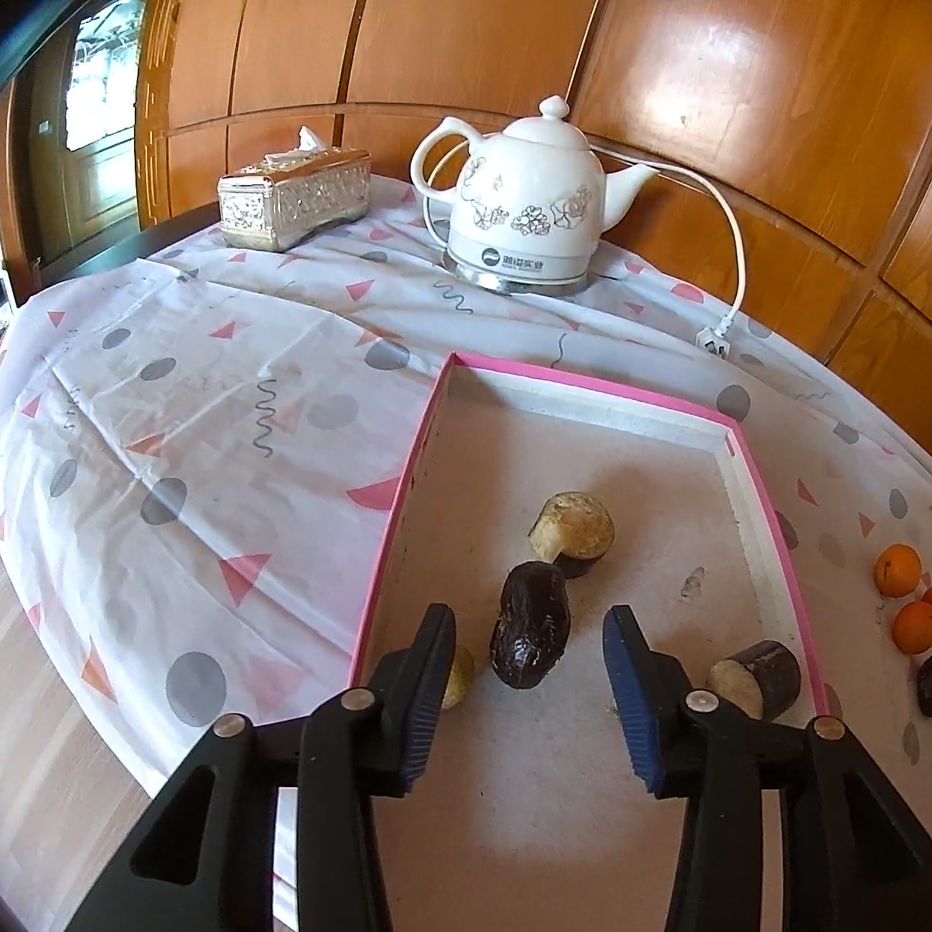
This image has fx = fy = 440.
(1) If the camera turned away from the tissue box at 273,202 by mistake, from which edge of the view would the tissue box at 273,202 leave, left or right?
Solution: left
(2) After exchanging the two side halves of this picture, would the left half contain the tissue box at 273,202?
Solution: no
